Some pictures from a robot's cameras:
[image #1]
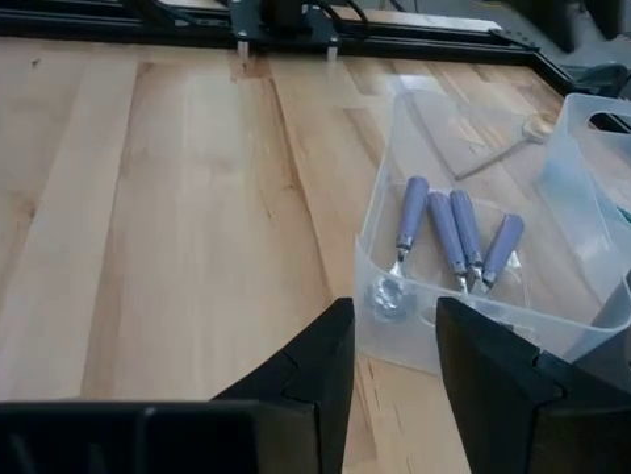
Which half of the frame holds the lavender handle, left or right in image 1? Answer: right
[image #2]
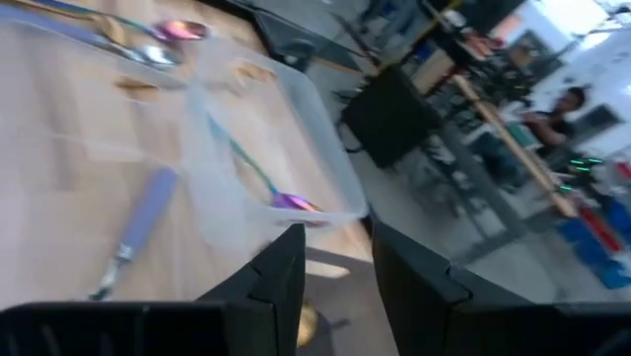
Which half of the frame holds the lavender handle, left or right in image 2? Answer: left
